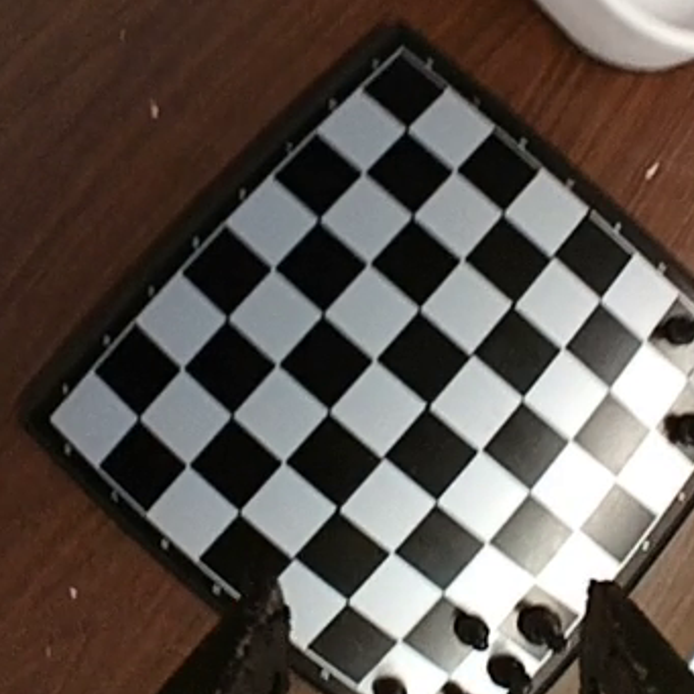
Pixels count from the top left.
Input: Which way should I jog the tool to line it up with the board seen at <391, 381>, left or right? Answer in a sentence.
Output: Relative to the gripper, the board is on the left.
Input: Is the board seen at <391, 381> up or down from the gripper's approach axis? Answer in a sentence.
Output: To aim directly at the board seen at <391, 381>, the end effector must shift, in its own frame, down.
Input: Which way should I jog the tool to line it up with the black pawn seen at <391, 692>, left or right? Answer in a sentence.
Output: Relative to the gripper, the black pawn seen at <391, 692> is on the left.
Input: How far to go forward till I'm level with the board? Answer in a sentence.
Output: The fingertips would draw even with the board after a forward move of 0.196 metres.
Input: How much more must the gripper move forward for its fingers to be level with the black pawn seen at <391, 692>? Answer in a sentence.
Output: In the pointing direction, the distance still to close between the jaws and the black pawn seen at <391, 692> is 0.108 metres.
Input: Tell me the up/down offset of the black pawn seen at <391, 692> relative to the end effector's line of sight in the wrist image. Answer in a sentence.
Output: The TCP, moving up or down in the tool frame to center on the black pawn seen at <391, 692>, needs to go 0.214 metres down.
